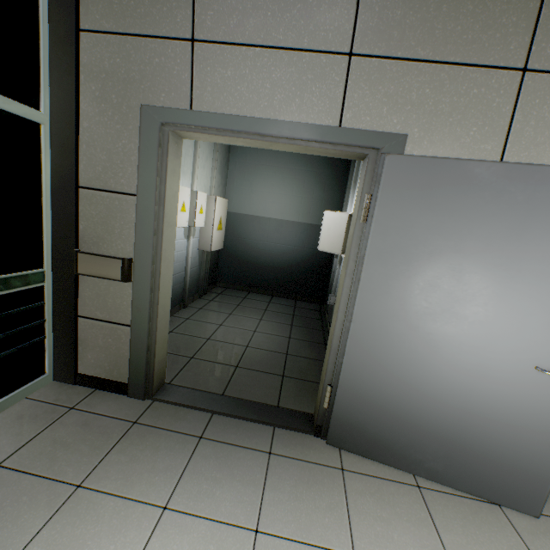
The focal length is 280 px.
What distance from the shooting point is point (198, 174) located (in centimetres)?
419

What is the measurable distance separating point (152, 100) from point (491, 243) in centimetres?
229

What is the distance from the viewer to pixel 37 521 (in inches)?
52.3

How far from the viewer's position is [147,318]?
2098mm

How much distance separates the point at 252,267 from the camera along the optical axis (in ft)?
19.1

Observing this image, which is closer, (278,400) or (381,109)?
(381,109)

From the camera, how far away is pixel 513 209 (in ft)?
4.91

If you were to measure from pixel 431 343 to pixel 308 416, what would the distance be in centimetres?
118

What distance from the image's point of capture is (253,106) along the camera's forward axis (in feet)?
5.81

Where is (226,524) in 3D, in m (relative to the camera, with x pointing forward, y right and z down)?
(1.43, -0.25, 1.30)

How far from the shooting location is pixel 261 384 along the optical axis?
268cm

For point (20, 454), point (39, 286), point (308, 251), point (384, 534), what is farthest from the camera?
point (308, 251)

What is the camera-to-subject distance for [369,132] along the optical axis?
1690 millimetres

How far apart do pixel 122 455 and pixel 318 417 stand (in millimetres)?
1344

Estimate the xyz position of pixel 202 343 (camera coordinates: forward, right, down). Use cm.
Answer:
(333, -88, 83)

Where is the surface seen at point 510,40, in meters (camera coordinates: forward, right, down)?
(1.55, 1.33, -1.32)

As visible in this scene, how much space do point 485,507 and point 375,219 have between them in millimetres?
1950

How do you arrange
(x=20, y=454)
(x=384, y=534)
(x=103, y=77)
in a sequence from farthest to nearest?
(x=103, y=77), (x=20, y=454), (x=384, y=534)

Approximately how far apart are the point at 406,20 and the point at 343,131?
68 cm

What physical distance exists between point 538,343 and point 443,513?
3.81ft

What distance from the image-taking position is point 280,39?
5.53 feet

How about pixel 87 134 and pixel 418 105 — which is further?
pixel 87 134

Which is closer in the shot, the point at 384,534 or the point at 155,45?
the point at 384,534
